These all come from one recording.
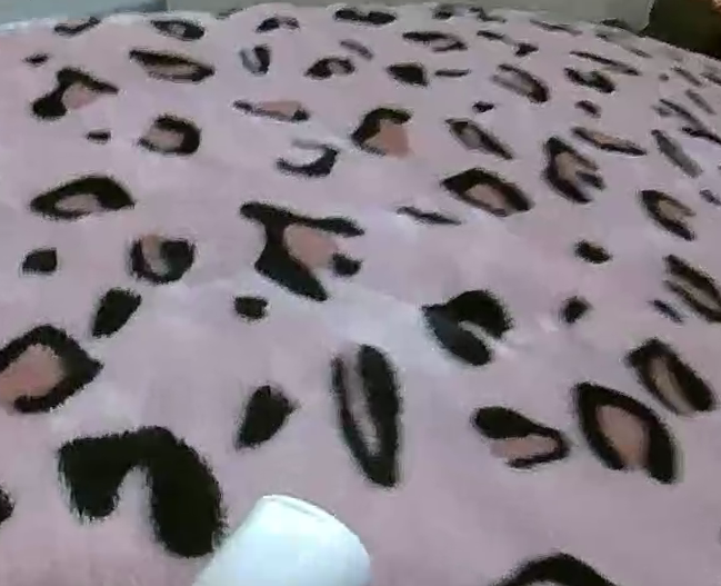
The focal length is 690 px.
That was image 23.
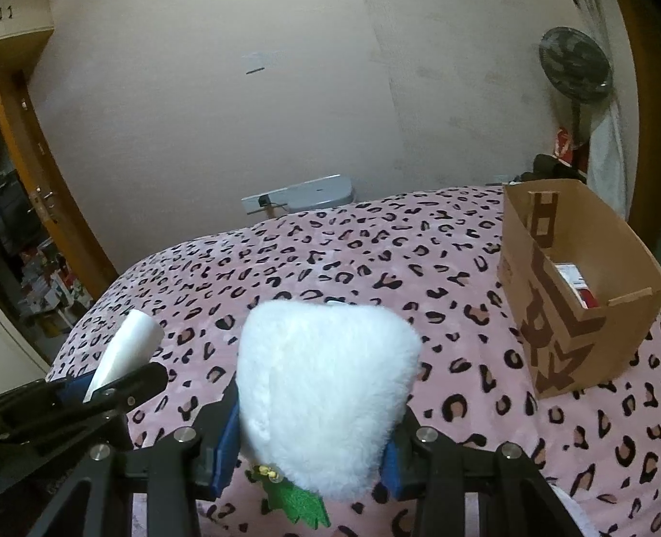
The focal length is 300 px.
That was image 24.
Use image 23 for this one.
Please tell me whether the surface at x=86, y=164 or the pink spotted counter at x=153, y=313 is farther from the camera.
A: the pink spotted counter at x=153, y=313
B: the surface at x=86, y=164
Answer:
B
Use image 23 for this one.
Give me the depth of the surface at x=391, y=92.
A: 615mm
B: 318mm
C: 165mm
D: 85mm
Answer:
B
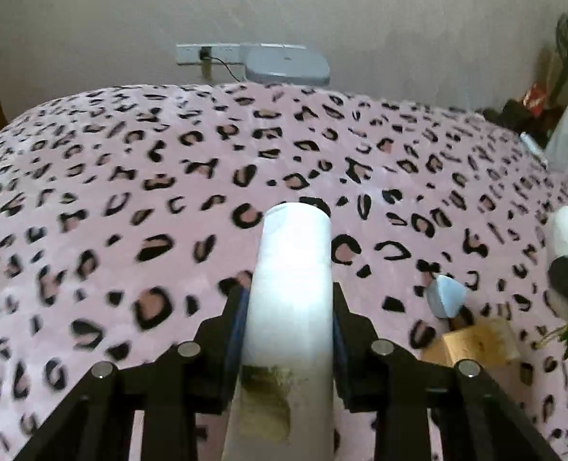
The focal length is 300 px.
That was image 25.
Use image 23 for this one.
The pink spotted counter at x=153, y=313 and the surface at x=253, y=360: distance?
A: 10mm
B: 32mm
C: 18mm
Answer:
B
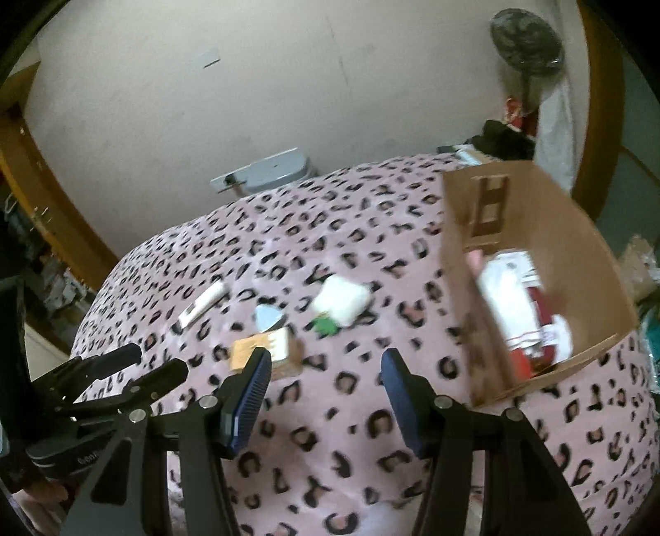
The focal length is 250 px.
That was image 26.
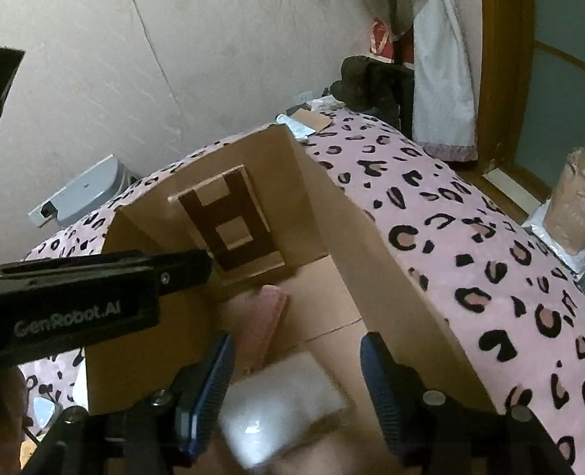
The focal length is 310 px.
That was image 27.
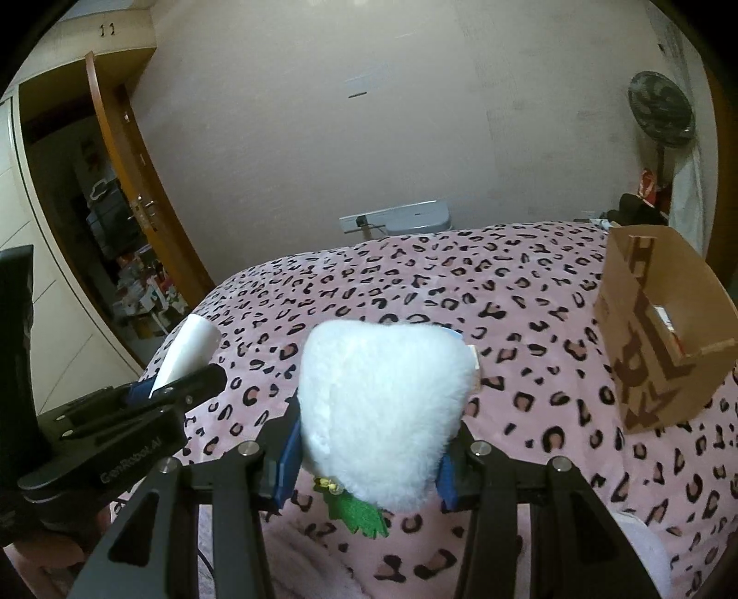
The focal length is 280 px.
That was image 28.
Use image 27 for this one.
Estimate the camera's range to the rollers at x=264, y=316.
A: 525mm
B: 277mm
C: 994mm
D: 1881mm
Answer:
B
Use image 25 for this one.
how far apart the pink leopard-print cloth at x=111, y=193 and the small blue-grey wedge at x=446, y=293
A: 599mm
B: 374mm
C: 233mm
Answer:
B
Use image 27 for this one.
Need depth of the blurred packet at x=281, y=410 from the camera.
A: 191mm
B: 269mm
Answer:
A
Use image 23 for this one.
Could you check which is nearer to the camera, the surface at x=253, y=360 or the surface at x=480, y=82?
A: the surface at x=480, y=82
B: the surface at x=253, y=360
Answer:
B
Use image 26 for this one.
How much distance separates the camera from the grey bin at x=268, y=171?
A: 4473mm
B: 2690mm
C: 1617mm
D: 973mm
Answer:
D
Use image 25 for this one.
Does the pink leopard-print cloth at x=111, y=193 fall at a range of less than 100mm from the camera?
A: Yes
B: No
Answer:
B
